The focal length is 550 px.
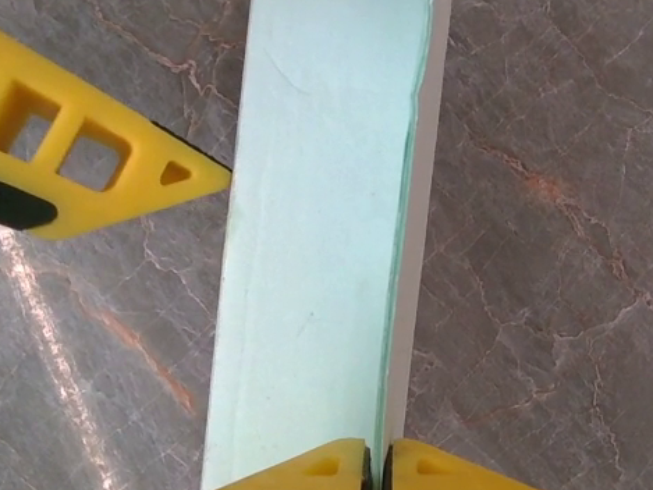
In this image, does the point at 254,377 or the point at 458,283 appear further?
the point at 458,283

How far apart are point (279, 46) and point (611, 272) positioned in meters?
0.173

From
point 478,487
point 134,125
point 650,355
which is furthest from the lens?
point 650,355

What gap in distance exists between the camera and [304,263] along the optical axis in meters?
0.113

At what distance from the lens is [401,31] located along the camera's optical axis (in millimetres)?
111

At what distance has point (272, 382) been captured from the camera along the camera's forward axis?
0.113m

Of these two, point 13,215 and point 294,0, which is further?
point 294,0

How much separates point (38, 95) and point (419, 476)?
3.21 inches

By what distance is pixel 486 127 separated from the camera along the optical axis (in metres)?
0.220

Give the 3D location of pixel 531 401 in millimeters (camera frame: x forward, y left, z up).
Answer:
(215, -84, -65)

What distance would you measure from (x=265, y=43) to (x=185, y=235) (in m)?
0.123

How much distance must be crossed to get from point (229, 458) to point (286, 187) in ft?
0.185

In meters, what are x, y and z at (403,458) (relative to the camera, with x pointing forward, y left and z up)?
(0.080, -0.012, -0.032)

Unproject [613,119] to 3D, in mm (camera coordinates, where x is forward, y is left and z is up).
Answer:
(219, -120, 53)

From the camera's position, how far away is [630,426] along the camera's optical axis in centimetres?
21.4

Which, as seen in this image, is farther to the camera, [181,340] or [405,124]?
[181,340]

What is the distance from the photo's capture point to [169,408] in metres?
0.218

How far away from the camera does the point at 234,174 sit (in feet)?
0.378

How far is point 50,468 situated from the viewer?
0.218 metres

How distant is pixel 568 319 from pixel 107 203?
0.185 m

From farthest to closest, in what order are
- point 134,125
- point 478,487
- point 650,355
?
point 650,355 > point 134,125 > point 478,487

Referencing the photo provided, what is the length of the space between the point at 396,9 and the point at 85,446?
19.8cm

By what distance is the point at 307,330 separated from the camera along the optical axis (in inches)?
4.45
